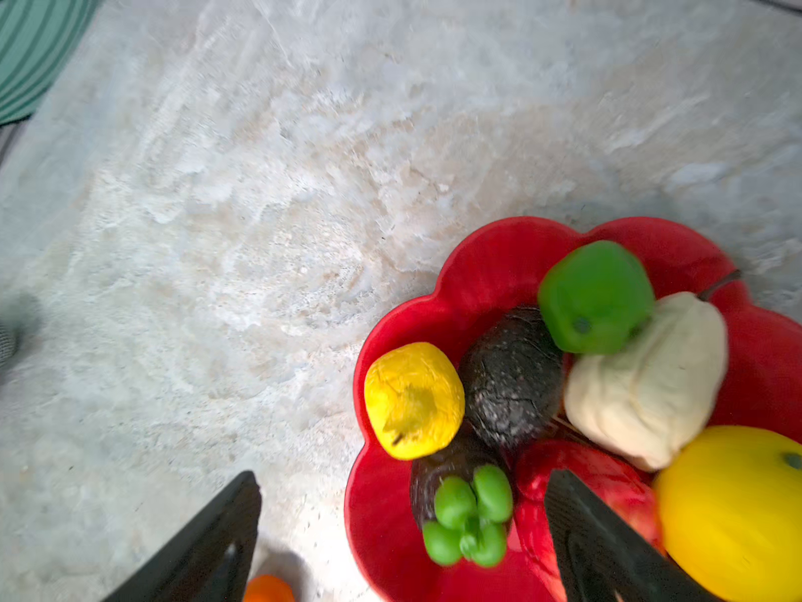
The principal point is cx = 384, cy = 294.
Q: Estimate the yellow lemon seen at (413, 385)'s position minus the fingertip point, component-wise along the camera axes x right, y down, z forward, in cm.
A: 0.6, -1.0, 7.0
